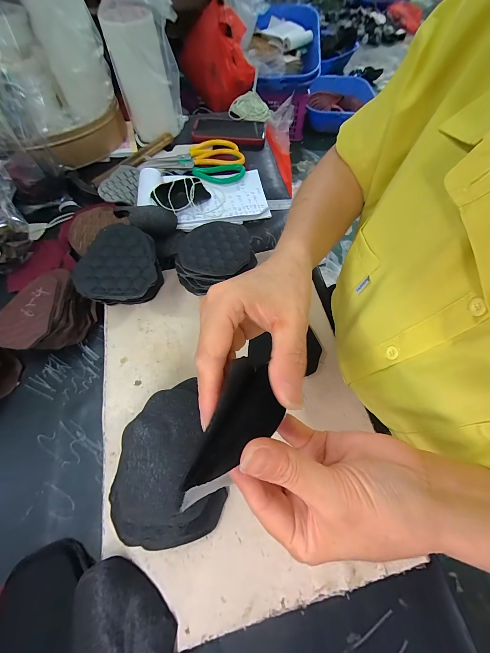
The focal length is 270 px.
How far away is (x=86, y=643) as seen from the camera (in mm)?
243

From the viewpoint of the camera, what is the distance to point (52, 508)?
1.022ft

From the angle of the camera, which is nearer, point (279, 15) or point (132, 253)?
point (132, 253)

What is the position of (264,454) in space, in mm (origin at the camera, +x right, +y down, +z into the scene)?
(9, 61, 134)

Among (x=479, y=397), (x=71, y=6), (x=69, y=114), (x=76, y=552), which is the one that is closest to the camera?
(x=479, y=397)

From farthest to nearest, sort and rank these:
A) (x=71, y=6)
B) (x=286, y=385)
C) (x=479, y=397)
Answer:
(x=71, y=6)
(x=479, y=397)
(x=286, y=385)

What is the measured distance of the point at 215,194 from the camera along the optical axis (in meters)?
0.500

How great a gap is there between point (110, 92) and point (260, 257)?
0.492 metres

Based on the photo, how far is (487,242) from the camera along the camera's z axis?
14.3 cm

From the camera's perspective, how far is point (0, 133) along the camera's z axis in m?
0.454

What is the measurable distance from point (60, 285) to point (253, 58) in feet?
6.947

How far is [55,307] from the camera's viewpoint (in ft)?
1.153

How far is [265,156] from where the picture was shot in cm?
57.8

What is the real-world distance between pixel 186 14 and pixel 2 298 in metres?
1.828

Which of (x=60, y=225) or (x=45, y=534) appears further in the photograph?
(x=60, y=225)

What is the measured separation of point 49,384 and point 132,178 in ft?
1.321

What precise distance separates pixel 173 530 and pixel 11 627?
0.167m

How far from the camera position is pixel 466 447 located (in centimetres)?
20.5

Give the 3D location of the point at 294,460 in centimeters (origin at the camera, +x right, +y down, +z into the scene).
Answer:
(2.5, 6.7, 14.1)

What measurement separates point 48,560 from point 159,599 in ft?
0.415

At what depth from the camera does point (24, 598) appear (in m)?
0.275

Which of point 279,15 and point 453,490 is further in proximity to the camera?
point 279,15

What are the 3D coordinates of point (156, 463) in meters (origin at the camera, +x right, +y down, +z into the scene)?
(-0.082, 0.127, 0.265)
